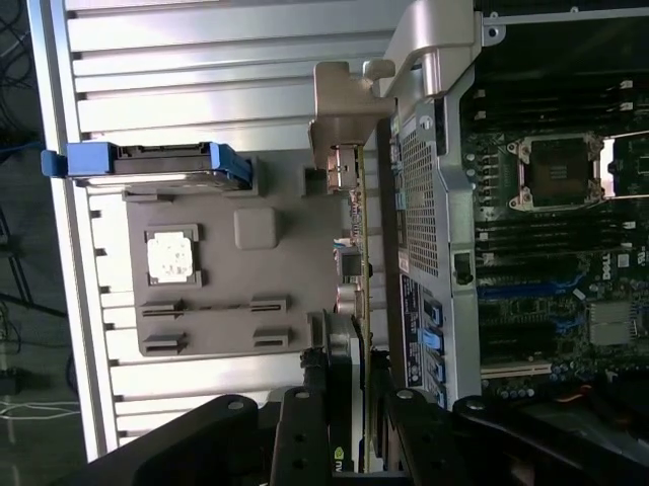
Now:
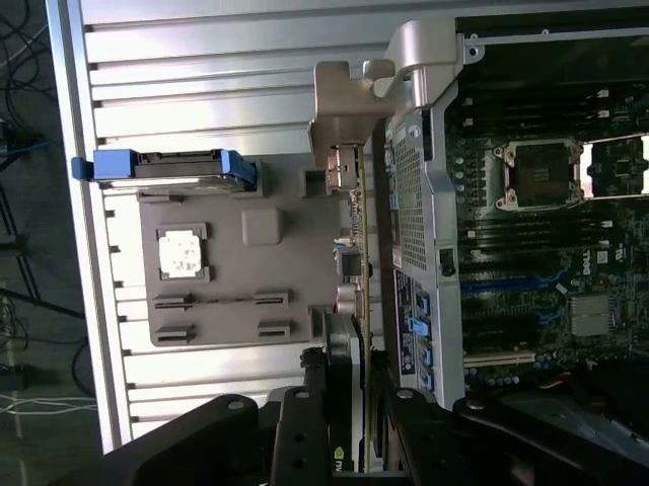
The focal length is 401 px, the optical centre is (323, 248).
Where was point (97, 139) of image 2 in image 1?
[82, 133]
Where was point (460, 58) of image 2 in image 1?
[478, 39]
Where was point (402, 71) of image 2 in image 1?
[411, 57]
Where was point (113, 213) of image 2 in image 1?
[98, 213]
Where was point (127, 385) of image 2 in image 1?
[114, 397]
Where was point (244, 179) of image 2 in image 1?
[238, 177]
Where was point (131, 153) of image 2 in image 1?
[109, 146]
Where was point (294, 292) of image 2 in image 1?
[292, 298]
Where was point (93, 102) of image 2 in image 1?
[77, 94]
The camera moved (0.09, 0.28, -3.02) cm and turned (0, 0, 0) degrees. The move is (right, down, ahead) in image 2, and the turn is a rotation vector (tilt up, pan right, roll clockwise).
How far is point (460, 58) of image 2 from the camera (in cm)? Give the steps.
Match in image 1: (478, 39)
Lens distortion: small
Without the rotation = (478, 39) rotated by (0, 0, 0) degrees = (478, 39)
Parallax in y = 39 - 58 = -19 px
Pixels from centre = 39 - 248 = -209 px
Depth = (focal length * move down - pixels from centre * move ahead) / parallax = (401 * 0.28 - (-209) * (-3.02)) / (-19) = (112.28 - 631.18) / (-19) = -518.9 / (-19) = 27.3 cm
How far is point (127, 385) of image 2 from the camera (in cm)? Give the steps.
Match in image 1: (114, 397)
Lens distortion: small
Without the rotation = (114, 397) rotated by (0, 0, 0) degrees = (114, 397)
Parallax in x = 114 - 127 = -13 px
Pixels from centre = 114 - 323 = -209 px
Depth = (focal length * move right - pixels from centre * move ahead) / parallax = (401 * 0.09 - (-209) * (-3.02)) / (-13) = (36.09 - 631.18) / (-13) = -595.09 / (-13) = 45.8 cm
